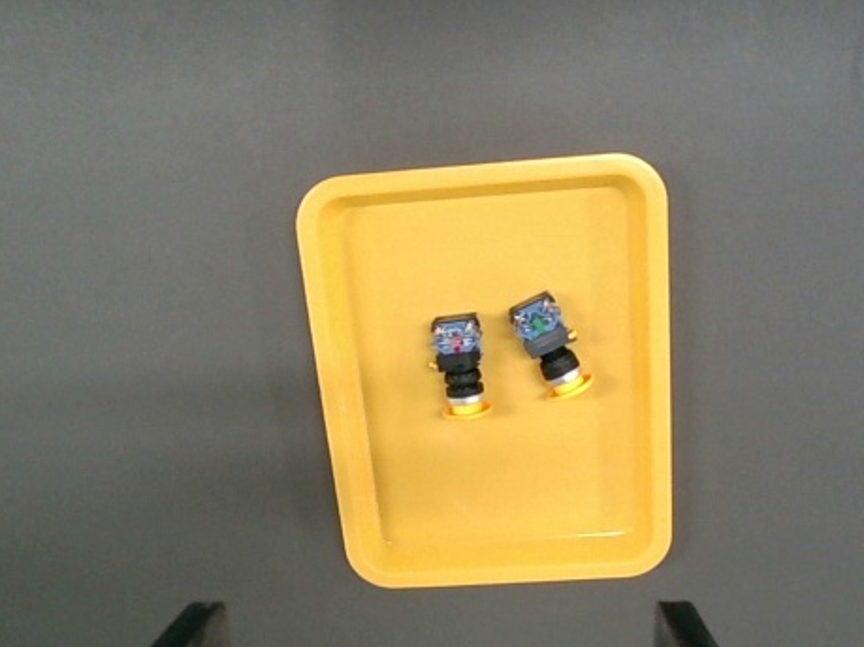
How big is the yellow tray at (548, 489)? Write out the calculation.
Actual span ≈ 33.2 cm
Edge pixels: (478, 166), (510, 580)
Span in the image = √((510 - 478)² + (580 - 166)²) = 415 px
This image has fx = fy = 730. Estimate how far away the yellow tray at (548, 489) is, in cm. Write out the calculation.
Depth = focal length · actual span / span in the image = 730 · 33.2 / 415 = 58.4 cm
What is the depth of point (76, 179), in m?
0.559
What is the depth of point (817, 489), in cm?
59.6
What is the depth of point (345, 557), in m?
0.637
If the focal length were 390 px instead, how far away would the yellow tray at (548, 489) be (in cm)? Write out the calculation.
Depth = focal length · actual span / span in the image = 390 · 33.2 / 415 = 31.2 cm
